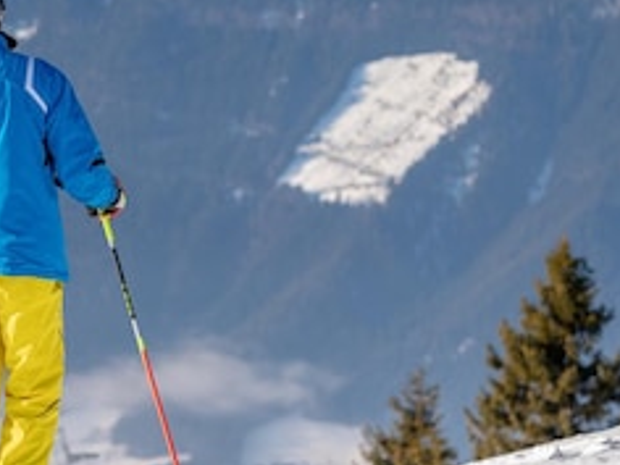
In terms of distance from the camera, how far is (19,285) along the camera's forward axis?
1047 cm

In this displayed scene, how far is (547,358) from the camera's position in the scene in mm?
39570

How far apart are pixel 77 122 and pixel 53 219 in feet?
1.69

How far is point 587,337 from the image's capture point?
3997 cm

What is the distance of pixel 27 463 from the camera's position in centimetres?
1062

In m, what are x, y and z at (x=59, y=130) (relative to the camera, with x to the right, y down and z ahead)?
(-1.22, -0.50, 10.76)

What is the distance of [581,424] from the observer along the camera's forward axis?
39.2 m

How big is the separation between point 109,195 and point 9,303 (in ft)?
2.62

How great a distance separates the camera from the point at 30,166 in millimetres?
10641

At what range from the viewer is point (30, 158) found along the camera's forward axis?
35.0 feet

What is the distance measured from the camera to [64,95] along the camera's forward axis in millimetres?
10806

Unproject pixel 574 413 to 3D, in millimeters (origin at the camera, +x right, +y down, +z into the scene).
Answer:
(4584, 3146, 39092)

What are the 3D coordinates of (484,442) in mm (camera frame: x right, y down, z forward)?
(3080, 3709, 39671)

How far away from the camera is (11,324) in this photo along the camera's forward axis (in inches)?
412
